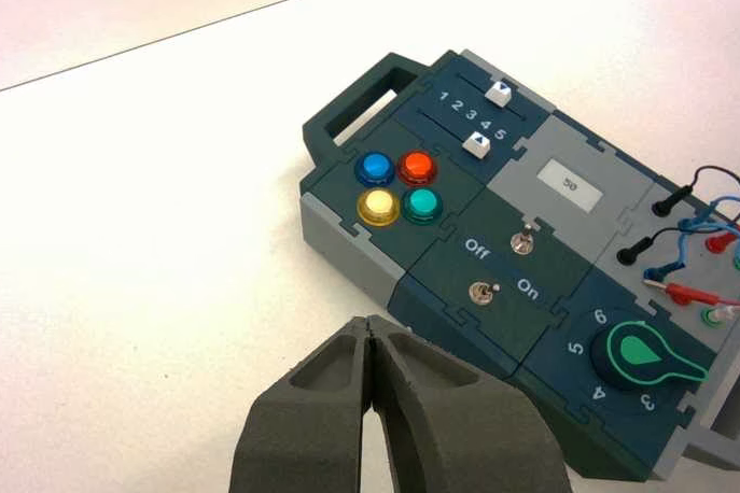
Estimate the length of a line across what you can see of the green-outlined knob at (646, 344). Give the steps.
True size: about 4.2 cm
Endpoints: (644, 322), (651, 385)
Size in pixels = sqrt((651 - 644)^2 + (385 - 322)^2) = 63 px
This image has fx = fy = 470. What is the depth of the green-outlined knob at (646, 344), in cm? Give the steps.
Distance = focal length * true size / size in pixels = 470 * 4.2 / 63 = 31.3 cm
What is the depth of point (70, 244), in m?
0.444
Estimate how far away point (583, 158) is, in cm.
39.1
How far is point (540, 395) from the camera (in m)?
0.319
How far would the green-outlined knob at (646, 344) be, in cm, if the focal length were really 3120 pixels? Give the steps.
Distance = focal length * true size / size in pixels = 3120 * 4.2 / 63 = 208.0 cm
